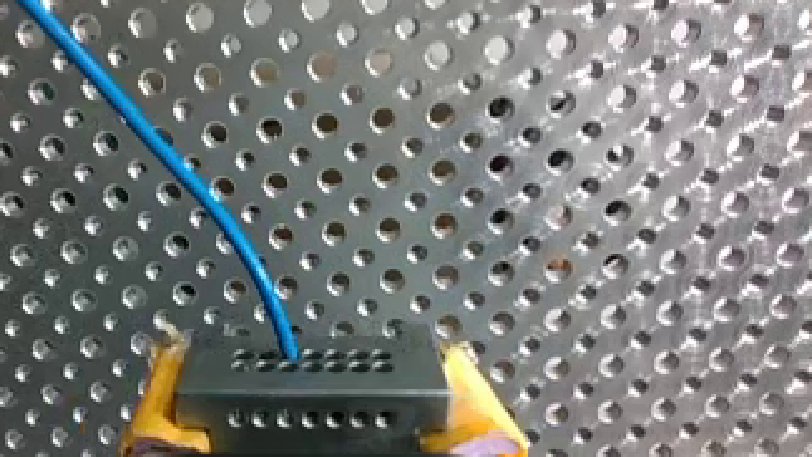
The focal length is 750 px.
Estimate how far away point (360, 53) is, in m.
0.258
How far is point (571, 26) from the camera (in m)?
0.251
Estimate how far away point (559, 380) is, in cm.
29.1
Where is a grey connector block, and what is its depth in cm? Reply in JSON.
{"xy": [353, 397], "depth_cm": 11.2}
